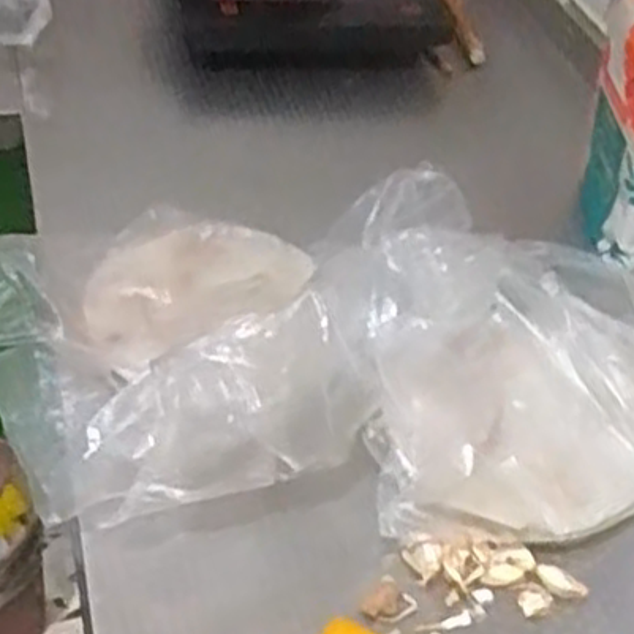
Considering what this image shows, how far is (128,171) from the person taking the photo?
1036 mm

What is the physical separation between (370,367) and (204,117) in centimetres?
45.4

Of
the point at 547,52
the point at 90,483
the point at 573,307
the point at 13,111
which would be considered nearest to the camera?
the point at 90,483

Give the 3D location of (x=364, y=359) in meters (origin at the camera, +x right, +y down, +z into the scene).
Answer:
(0.030, 0.027, 0.658)

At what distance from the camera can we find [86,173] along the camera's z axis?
103.3 centimetres

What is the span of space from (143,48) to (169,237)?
34.3cm

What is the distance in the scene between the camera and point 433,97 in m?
1.083

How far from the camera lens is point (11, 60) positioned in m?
1.005

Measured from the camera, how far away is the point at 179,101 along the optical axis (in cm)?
101.9

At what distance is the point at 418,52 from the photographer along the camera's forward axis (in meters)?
1.035

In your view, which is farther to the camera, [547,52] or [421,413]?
[547,52]

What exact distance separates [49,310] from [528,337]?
332 millimetres

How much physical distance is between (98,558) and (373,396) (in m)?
0.198

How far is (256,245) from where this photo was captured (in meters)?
0.818

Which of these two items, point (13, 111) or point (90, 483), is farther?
point (13, 111)

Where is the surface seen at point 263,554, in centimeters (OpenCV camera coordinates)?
(-3.4, 15.0, 66.4)

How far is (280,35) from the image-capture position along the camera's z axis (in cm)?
103.1

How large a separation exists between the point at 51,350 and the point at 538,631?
36.0cm

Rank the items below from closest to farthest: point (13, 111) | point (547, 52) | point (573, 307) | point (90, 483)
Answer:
point (90, 483)
point (573, 307)
point (13, 111)
point (547, 52)

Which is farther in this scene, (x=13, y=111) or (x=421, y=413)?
(x=13, y=111)

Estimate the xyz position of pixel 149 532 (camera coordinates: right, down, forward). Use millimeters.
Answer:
(-104, 133, 647)

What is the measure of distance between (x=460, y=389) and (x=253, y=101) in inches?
19.06

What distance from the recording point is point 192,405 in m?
0.601
